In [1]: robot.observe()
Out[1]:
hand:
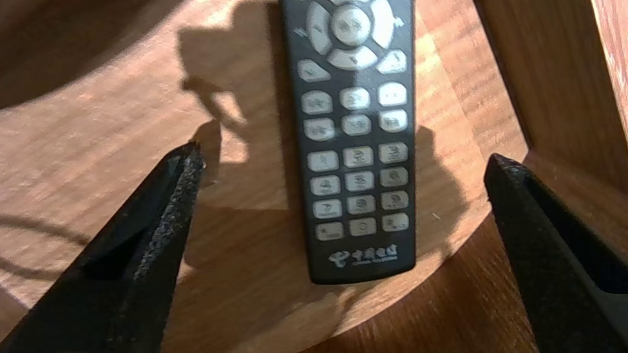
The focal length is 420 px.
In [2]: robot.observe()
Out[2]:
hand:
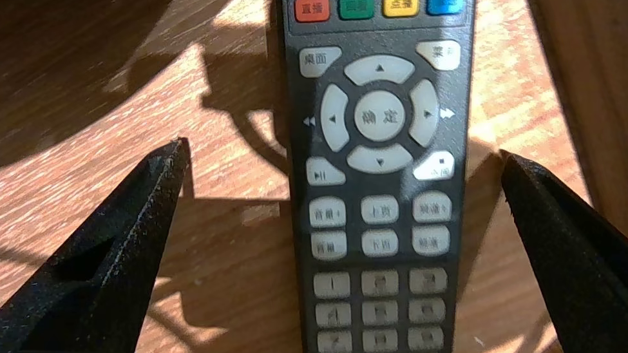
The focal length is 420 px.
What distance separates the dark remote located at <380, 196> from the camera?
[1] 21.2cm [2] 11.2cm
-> 2
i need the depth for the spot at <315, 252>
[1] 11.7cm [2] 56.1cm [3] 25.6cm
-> 1
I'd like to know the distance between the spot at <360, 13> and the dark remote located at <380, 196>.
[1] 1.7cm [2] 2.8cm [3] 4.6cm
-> 3
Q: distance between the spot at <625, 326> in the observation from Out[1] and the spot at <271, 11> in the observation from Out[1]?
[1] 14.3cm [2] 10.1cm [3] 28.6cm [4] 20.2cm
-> 1
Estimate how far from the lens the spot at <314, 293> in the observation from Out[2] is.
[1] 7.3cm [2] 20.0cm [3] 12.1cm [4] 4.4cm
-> 3
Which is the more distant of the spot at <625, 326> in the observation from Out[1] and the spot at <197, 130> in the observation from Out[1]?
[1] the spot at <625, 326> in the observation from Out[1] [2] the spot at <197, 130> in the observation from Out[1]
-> 2
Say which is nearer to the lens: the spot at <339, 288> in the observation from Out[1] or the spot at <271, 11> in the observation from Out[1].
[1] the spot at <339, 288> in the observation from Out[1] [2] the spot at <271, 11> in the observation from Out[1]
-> 2
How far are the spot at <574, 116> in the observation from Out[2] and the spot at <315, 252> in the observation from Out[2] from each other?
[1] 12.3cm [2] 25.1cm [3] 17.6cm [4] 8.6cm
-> 4
